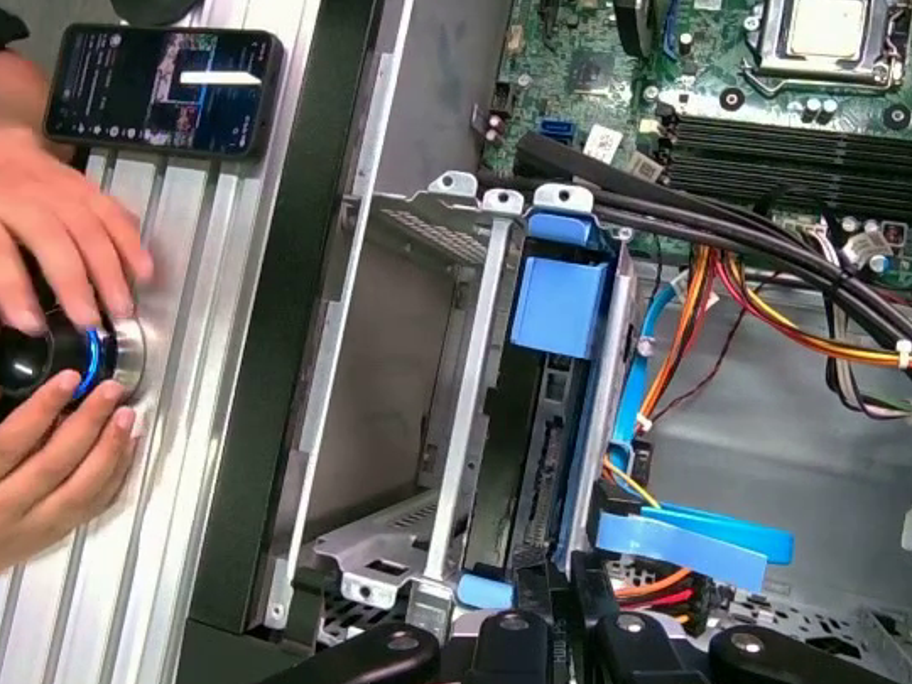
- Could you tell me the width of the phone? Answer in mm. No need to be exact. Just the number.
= 78
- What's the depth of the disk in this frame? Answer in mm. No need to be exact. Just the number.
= 190
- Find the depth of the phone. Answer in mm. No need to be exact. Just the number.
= 410
